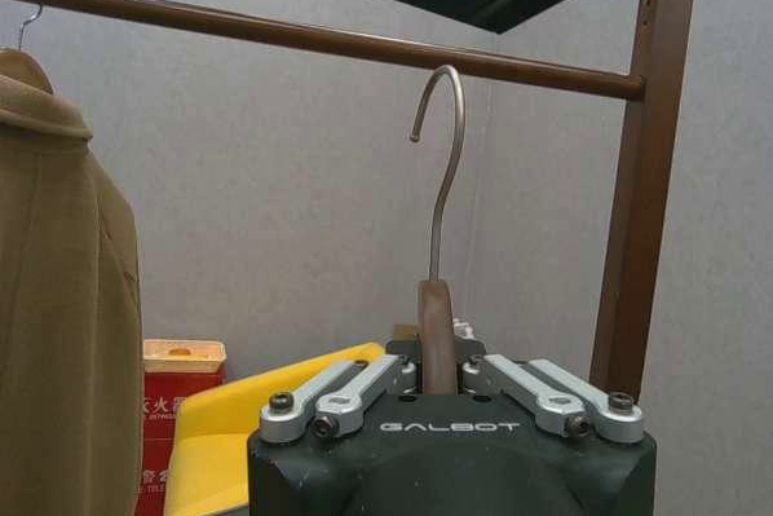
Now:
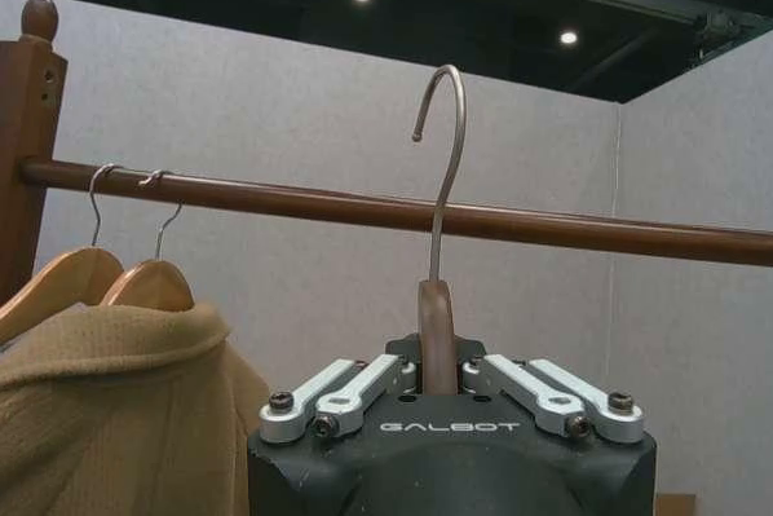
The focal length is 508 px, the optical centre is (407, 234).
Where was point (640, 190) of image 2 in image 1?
[507, 115]
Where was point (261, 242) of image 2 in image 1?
[139, 140]
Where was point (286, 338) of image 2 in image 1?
[165, 236]
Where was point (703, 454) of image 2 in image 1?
[535, 335]
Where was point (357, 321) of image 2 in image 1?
[239, 223]
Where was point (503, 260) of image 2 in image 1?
[382, 172]
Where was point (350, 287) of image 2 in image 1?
[233, 190]
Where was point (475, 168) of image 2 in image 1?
[359, 83]
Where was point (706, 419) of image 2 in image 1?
[539, 307]
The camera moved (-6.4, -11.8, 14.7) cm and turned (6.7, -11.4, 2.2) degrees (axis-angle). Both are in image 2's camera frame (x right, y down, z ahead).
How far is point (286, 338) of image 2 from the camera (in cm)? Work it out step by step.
In image 1: (165, 236)
Lens distortion: small
Corrected for the turn = (165, 236) rotated by (-6.7, 11.4, -2.2) degrees = (280, 301)
Disparity in y = 301 - 338 = -37 px
Pixels from centre = 301 - 234 = 67 px
Depth = (focal length × move down - pixels from centre × move ahead) / disparity = (508 × (-11.8) - 67 × 14.7) / (-37) = (-5994.4 - 984.9) / (-37) = -6979.3 / (-37) = 188.6 cm
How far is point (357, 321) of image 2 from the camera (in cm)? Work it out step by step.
In image 1: (239, 223)
Lens distortion: small
Corrected for the turn = (239, 223) rotated by (-6.7, 11.4, -2.2) degrees = (346, 286)
Disparity in y = 286 - 321 = -35 px
Pixels from centre = 286 - 234 = 52 px
Depth = (focal length × move down - pixels from centre × move ahead) / disparity = (508 × (-11.8) - 52 × 14.7) / (-35) = (-5994.4 - 764.4) / (-35) = -6758.8 / (-35) = 193.1 cm
